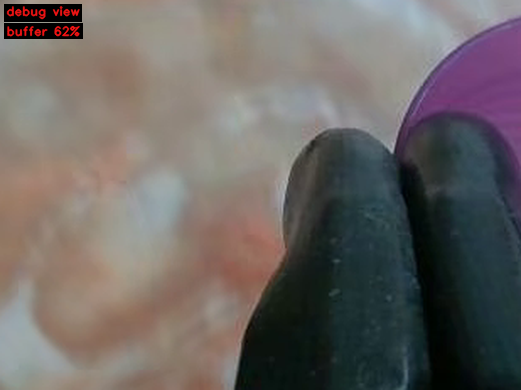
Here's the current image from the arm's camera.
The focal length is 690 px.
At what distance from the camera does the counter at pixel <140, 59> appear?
37.7 centimetres

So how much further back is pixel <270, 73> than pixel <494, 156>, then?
28.8 centimetres

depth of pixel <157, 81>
36.4 centimetres

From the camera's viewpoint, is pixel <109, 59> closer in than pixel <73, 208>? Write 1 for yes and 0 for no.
0

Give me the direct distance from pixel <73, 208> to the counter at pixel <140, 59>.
11.2 centimetres

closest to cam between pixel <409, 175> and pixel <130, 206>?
pixel <409, 175>

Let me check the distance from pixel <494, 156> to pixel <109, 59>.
31.5 centimetres

